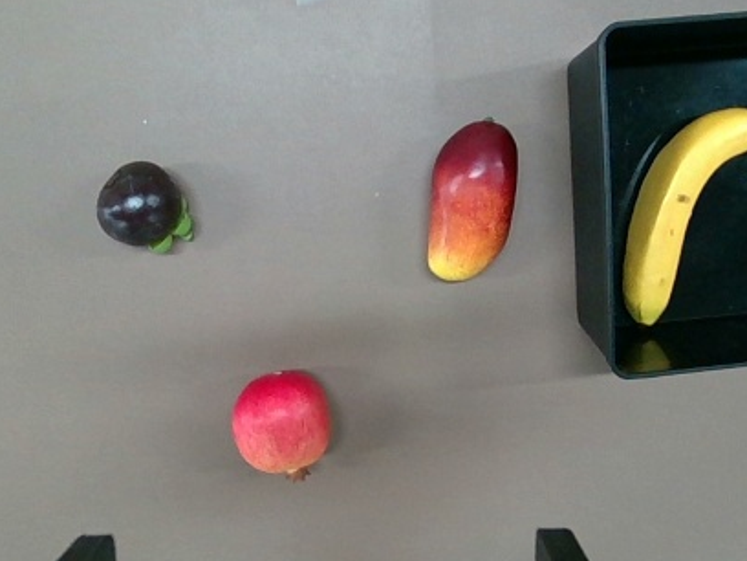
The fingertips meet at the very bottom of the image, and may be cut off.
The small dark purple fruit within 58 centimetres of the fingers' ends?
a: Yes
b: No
a
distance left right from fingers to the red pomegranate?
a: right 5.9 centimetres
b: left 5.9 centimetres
b
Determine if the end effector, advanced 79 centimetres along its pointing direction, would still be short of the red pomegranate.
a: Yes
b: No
b
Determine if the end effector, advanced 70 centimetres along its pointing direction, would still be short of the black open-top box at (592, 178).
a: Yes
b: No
b
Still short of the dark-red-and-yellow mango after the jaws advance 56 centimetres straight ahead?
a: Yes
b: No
b
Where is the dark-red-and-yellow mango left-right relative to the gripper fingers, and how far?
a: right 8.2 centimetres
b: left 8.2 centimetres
a
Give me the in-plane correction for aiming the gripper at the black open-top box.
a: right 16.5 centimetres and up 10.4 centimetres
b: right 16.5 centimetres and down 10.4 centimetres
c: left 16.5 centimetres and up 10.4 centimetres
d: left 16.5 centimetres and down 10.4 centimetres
a
